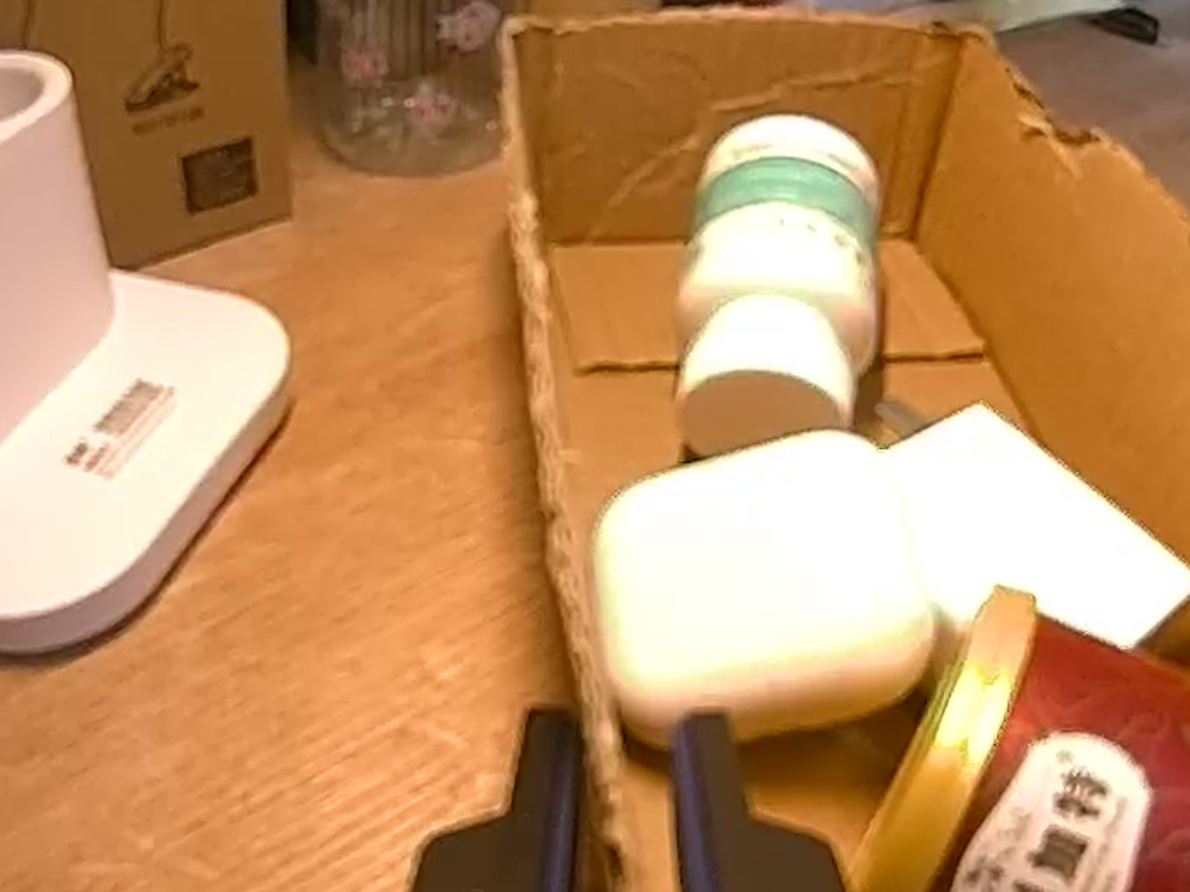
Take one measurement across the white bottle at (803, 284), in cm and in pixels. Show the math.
Real span ≈ 4.0 cm
Edges: (681, 284), (877, 284)
Span in the image = 877 - 681 = 196 px
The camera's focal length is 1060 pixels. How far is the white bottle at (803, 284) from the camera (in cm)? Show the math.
Depth = focal length · real span / span in the image = 1060 · 4.0 / 196 = 21.6 cm
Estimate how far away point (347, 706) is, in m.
0.17
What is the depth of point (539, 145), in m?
0.26
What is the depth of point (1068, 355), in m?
0.21
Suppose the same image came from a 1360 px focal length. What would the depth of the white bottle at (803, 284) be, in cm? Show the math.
Depth = focal length · real span / span in the image = 1360 · 4.0 / 196 = 27.8 cm
